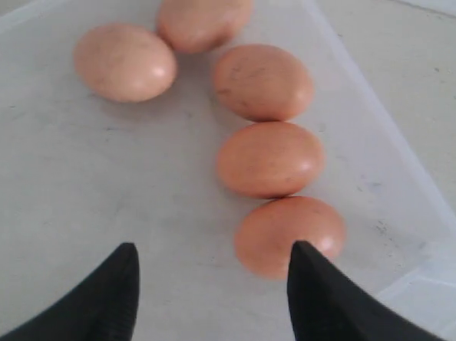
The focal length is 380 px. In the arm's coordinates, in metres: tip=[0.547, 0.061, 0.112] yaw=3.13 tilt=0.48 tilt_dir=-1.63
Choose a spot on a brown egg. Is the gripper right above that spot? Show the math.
Brown egg: at (123, 60)
Spot straight below the gripper: (207, 243)
Offset right in the picture ≈ -0.047 m
Offset up in the picture ≈ 0.095 m
Picture right, in the arm's axes = (cos(yaw), sin(yaw)) = (cos(3.13), sin(3.13)) = (-1.000, 0.012)
Picture up, in the arm's axes = (-sin(yaw), cos(yaw)) = (-0.012, -1.000)
Move = offset right × picture right + offset up × picture up = -0.047 × (-1.000, 0.012) + 0.095 × (-0.012, -1.000) = (0.046, -0.096) m
Target = tip + move = (0.547, 0.061) + (0.046, -0.096) = (0.593, -0.035) m
Distance to move = √(0.046² + (-0.096)²) = 0.106 m
Lined up (within 0.02 m)? 0.106 ≥ 0.02, so no
